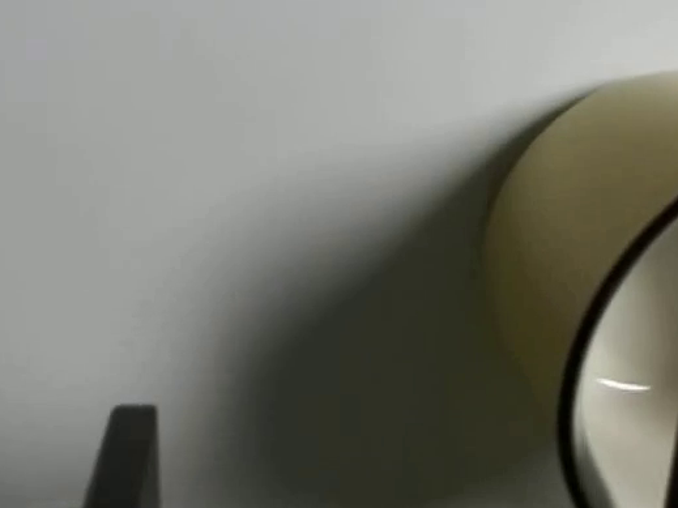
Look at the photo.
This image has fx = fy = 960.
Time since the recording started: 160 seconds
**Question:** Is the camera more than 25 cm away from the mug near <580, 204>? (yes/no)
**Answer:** no

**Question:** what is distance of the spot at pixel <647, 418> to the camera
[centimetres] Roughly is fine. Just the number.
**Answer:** 25

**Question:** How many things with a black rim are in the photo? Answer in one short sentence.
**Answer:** There is one thing with a black rim.

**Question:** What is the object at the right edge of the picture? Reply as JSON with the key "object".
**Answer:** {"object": "cup"}

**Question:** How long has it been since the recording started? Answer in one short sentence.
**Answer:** It has been 160 seconds since the recording started.

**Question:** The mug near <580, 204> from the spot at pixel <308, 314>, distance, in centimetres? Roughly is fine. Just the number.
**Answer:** 9

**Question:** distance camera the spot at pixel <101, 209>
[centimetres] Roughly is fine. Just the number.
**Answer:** 24

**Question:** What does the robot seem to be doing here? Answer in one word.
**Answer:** Reaching

